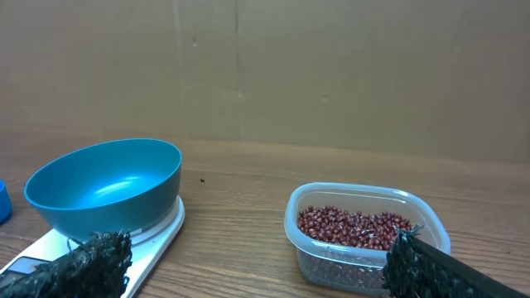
If the white scale seen at <151, 240> were shoved to the right across the picture, would it head toward the middle or the edge?
a) the edge
b) the middle

b)

If I poke the white scale seen at <151, 240> on its left side, will it slide toward the centre of the photo?
a) no
b) yes

b)

